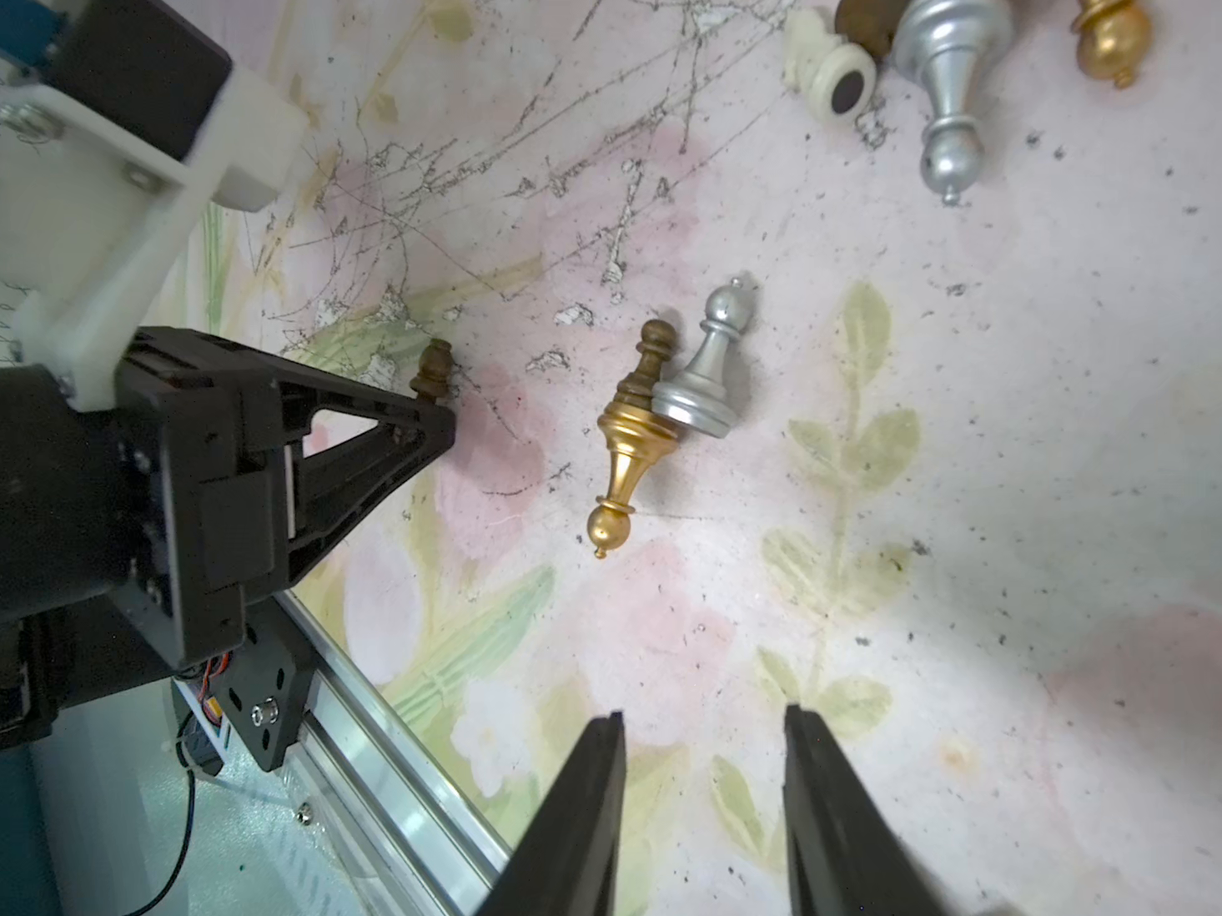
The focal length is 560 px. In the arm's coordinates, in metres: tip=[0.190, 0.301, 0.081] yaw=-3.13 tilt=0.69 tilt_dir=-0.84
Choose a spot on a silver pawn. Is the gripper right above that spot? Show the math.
Silver pawn: pixel (690, 397)
Spot straight below the gripper: (819, 629)
Error right in the picture ≈ -0.027 m
Error up in the picture ≈ 0.060 m
Picture right, in the arm's axes = (cos(yaw), sin(yaw)) = (cos(-3.13), sin(-3.13)) = (-1.000, -0.012)
Picture up, in the arm's axes = (-sin(yaw), cos(yaw)) = (0.012, -1.000)
Move = error right * picture right + error up * picture up = -0.027 * (-1.000, -0.012) + 0.060 * (0.012, -1.000) = (0.028, -0.060) m
Goal = tip + move = (0.190, 0.301) + (0.028, -0.060) = (0.218, 0.241) m
Distance to move = sqrt(0.028^2 + (-0.060)^2) = 0.066 m
Lined up (within 0.02 m)? 0.066 >= 0.02, so no
